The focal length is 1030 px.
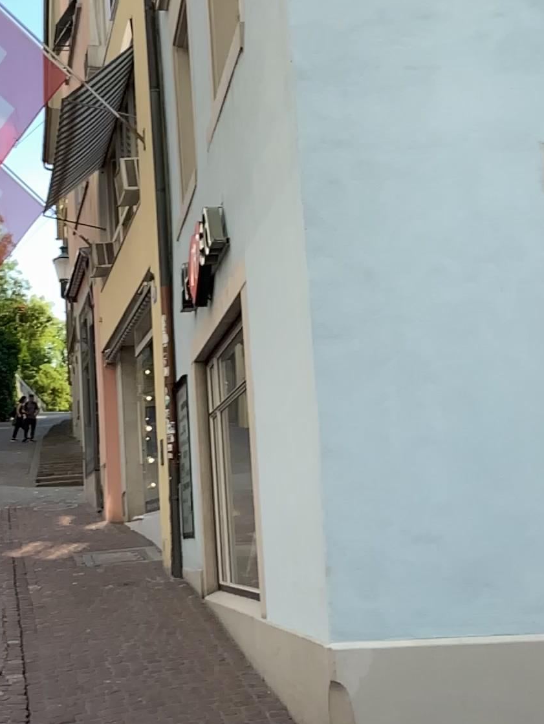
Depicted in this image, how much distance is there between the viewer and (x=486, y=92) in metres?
4.50

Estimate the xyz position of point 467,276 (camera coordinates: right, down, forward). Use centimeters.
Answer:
(81, -35, 437)

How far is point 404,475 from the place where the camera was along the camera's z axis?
13.9 feet

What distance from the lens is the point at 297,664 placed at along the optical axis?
15.3ft

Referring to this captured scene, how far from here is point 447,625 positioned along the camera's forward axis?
4147mm

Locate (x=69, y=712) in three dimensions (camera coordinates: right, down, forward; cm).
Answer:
(-96, 167, 480)

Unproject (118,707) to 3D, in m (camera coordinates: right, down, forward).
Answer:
(-0.74, 1.66, 4.86)

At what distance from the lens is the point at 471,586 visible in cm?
417

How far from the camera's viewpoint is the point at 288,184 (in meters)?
4.53

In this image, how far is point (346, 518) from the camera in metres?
4.23

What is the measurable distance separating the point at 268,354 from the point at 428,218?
101 centimetres

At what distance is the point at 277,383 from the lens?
15.8ft

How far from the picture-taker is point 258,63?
476cm
